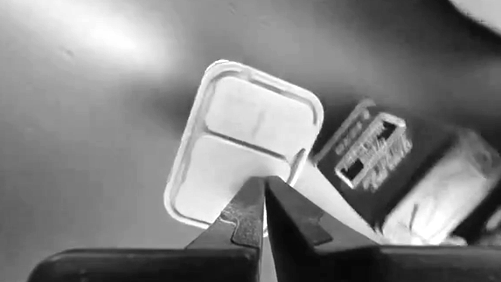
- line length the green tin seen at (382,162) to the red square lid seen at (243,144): 7.6 centimeters
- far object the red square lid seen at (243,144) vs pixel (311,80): Pixel (311,80)
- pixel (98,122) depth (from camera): 17.3 centimeters
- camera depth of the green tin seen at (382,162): 14.2 centimeters
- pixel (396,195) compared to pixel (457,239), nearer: Pixel (396,195)
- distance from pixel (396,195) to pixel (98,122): 17.0 centimeters
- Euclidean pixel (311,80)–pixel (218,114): 9.2 centimeters
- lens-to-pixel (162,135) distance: 17.9 centimeters
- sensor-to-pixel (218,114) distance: 10.6 centimeters
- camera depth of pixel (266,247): 21.1 centimeters
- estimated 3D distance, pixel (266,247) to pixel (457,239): 14.3 centimeters
